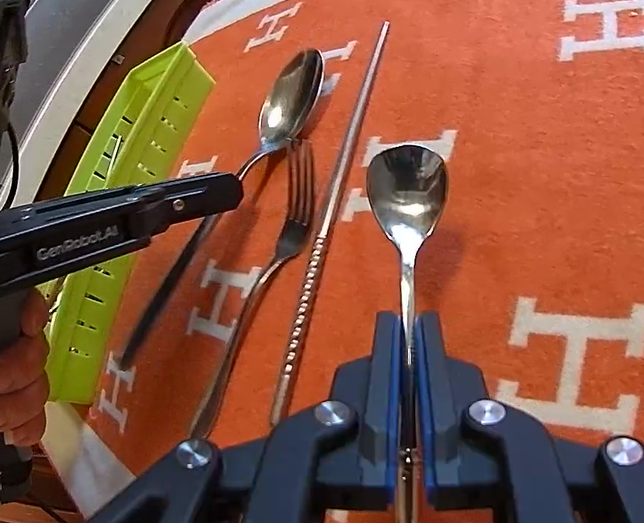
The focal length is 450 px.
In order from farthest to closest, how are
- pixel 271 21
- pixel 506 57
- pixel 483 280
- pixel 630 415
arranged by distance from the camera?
pixel 271 21
pixel 506 57
pixel 483 280
pixel 630 415

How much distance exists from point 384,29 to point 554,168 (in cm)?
14.9

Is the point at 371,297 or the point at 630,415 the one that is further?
the point at 371,297

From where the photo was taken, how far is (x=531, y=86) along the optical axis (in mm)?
163

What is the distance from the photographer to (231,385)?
0.688 feet

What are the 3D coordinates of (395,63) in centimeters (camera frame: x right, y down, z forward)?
(3.7, -10.6, 22.1)

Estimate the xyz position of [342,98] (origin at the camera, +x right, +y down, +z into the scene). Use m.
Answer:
(0.010, -0.090, 0.237)

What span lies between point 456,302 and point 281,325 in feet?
0.274

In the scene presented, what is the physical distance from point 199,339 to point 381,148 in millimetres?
139

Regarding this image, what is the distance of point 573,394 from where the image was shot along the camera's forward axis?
0.117 m

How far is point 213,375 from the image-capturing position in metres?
0.220

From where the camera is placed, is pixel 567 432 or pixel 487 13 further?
pixel 487 13

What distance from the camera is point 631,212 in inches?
4.80

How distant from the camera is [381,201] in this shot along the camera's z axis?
14.4cm

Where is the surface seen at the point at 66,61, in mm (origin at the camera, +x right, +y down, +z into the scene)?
(-336, -232, 457)

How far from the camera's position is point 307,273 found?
0.658 ft

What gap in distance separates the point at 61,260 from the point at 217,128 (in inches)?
7.98

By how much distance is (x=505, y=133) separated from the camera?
0.164 metres

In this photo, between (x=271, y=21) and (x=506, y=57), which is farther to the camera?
(x=271, y=21)

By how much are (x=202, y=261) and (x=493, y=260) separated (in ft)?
0.566

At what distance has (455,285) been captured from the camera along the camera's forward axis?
156 millimetres

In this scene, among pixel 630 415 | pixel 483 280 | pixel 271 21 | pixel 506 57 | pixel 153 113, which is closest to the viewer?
pixel 630 415

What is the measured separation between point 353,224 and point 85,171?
0.306 meters
